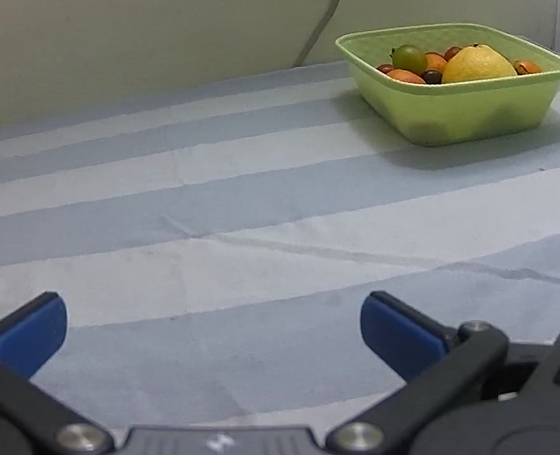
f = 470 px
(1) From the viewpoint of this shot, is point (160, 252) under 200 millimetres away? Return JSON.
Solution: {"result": false}
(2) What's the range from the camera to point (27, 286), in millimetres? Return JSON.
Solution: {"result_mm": 254}
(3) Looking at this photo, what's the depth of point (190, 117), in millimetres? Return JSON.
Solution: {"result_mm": 435}
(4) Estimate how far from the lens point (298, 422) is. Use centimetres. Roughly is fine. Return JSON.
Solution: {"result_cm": 18}
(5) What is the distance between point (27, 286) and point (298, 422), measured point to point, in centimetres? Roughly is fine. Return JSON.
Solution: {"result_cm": 18}
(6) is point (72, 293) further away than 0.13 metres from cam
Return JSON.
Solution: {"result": true}
